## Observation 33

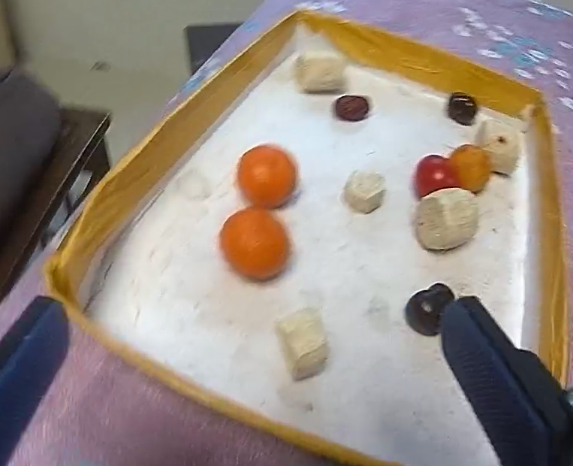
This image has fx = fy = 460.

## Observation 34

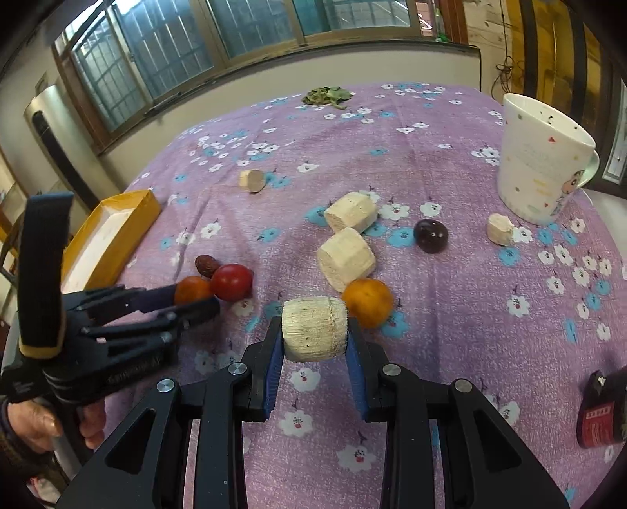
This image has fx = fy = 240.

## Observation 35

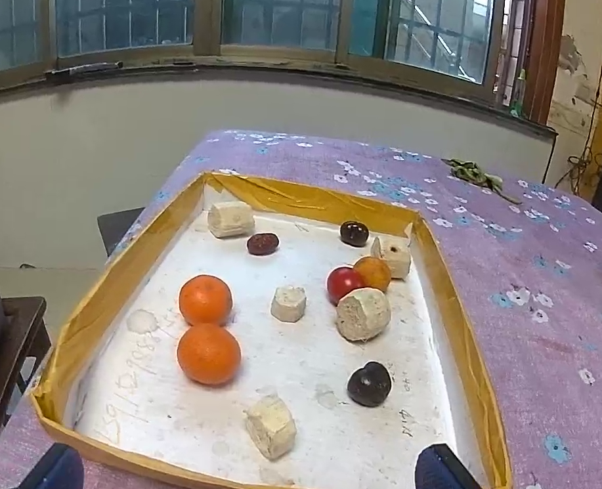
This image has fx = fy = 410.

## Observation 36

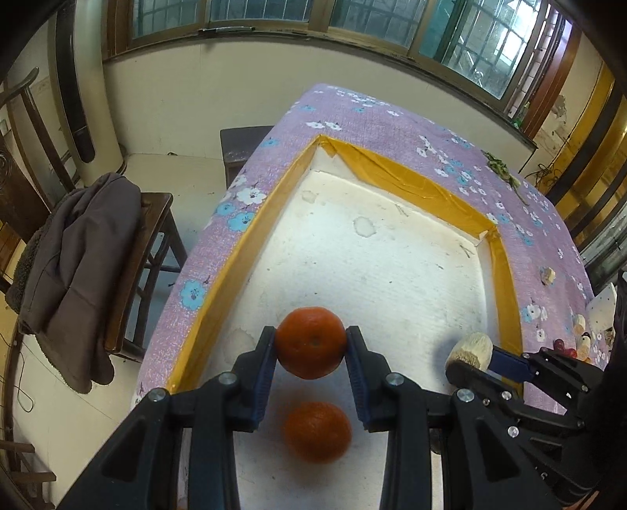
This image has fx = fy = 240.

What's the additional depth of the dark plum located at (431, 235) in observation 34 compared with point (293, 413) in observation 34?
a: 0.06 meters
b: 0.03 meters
b: 0.03 meters
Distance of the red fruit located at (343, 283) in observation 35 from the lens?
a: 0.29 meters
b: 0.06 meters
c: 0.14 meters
a: 0.29 meters
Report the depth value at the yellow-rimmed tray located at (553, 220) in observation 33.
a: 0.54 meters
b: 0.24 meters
b: 0.24 meters
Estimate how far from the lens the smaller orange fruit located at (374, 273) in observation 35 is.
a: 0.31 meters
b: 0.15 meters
a: 0.31 meters
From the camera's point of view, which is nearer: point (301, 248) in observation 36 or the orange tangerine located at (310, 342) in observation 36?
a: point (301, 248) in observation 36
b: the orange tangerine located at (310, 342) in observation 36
b: the orange tangerine located at (310, 342) in observation 36
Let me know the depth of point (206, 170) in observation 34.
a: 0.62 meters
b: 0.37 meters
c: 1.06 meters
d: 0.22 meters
b: 0.37 meters
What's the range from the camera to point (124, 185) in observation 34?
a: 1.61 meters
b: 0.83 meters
a: 1.61 meters
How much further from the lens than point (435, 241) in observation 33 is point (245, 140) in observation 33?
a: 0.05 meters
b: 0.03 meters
a: 0.05 meters
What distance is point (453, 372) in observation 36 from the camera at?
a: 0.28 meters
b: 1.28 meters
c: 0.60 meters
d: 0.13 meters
d: 0.13 meters
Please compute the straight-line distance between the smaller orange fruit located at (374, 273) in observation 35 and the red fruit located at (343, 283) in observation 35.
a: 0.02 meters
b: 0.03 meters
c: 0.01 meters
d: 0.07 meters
b: 0.03 meters
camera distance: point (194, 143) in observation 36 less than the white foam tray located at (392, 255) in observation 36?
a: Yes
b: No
b: No
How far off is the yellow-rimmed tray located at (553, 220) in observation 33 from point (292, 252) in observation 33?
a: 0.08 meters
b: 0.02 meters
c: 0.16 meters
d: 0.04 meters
c: 0.16 meters
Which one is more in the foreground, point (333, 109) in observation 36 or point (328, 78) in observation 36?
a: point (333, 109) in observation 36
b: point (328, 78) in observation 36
a: point (333, 109) in observation 36
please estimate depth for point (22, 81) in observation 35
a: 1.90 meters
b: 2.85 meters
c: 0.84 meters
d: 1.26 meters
d: 1.26 meters
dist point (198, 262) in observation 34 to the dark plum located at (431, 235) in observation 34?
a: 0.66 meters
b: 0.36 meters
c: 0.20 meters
c: 0.20 meters
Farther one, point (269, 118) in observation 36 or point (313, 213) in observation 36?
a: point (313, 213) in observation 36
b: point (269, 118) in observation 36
b: point (269, 118) in observation 36
